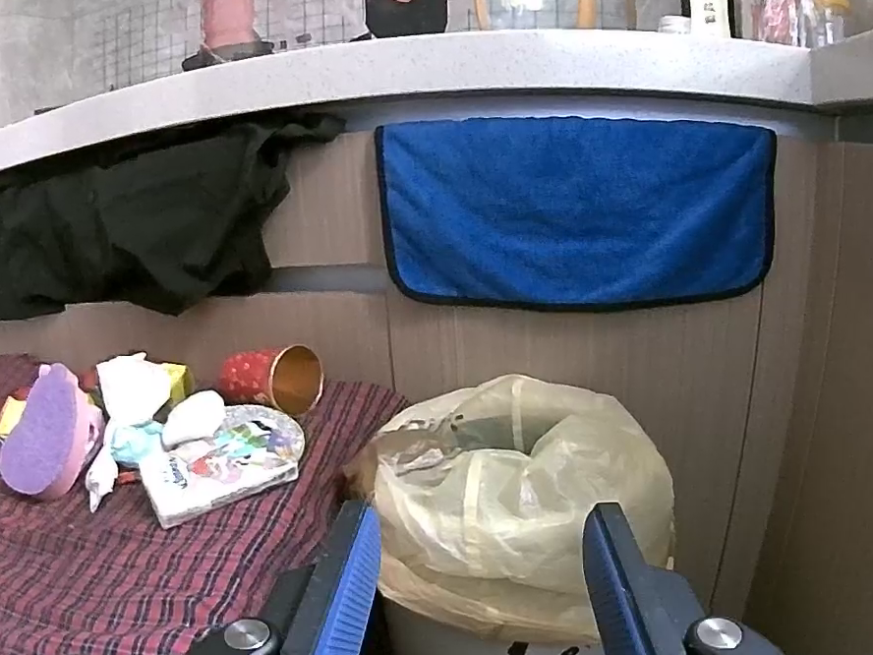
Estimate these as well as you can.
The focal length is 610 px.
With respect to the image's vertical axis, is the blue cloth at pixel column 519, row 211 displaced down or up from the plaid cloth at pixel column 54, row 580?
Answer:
Up
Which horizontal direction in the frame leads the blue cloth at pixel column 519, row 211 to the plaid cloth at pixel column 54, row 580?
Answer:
Left
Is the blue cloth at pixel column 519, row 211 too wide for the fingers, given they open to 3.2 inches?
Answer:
Yes
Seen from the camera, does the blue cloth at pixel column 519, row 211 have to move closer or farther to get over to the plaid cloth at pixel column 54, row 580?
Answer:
Closer
